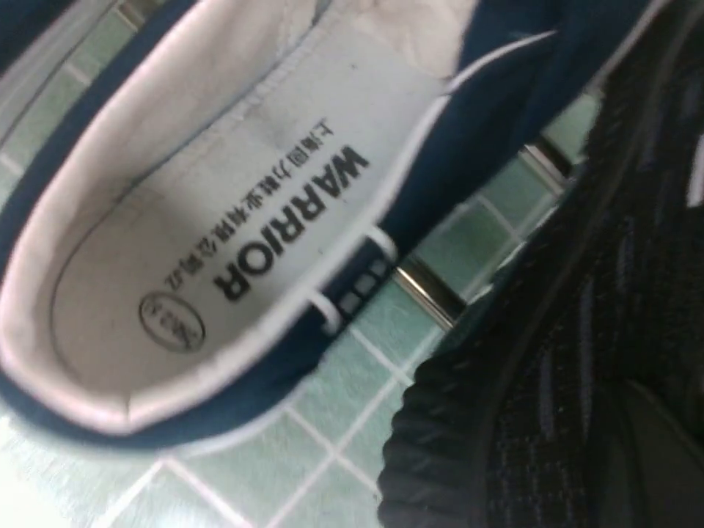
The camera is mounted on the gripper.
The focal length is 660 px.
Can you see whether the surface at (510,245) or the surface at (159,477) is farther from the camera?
The surface at (510,245).
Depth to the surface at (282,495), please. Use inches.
9.3 inches.
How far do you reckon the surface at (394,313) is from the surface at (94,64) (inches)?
5.6 inches.
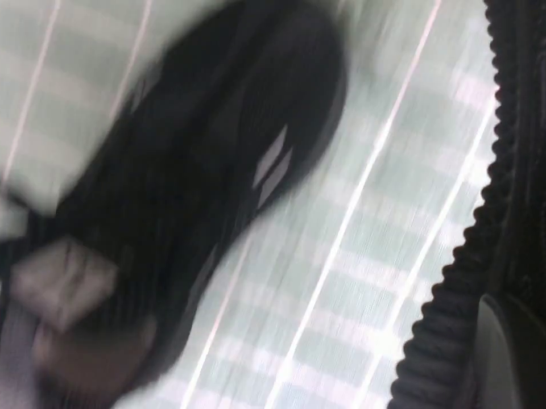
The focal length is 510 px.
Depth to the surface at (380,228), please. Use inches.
10.7 inches.
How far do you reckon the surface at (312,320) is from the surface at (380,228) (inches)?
2.5 inches.
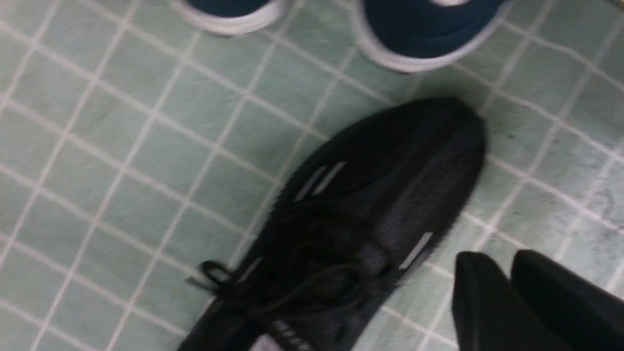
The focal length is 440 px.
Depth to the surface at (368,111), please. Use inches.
10.9 inches.
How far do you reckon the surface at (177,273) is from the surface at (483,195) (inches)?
7.9 inches.
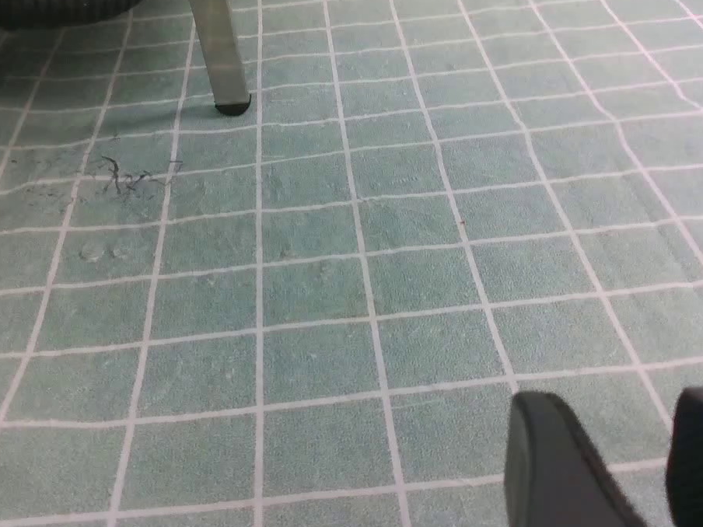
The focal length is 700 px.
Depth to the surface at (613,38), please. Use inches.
17.5 inches.
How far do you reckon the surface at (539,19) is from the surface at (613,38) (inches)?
2.0 inches.
